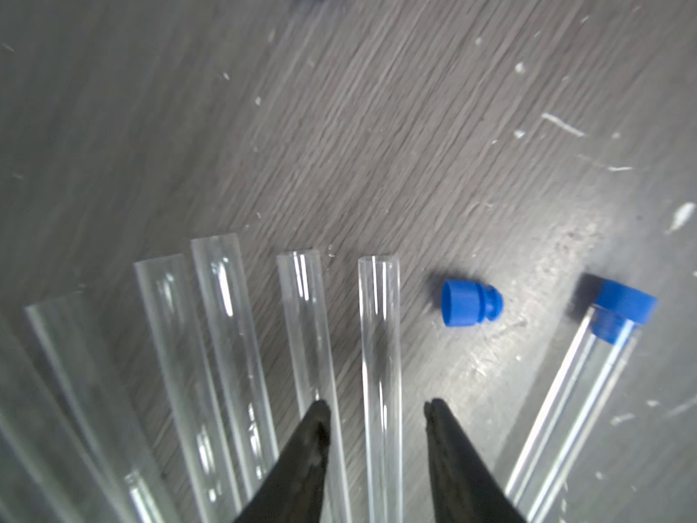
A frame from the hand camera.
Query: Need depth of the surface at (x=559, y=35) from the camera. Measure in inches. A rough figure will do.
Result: 4
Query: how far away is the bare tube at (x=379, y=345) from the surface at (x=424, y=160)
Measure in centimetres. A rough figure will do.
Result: 7
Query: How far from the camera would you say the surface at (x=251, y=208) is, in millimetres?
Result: 116
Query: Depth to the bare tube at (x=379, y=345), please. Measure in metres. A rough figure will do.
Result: 0.12
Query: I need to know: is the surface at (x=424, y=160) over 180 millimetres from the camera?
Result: No
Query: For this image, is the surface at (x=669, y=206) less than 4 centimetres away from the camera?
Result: No
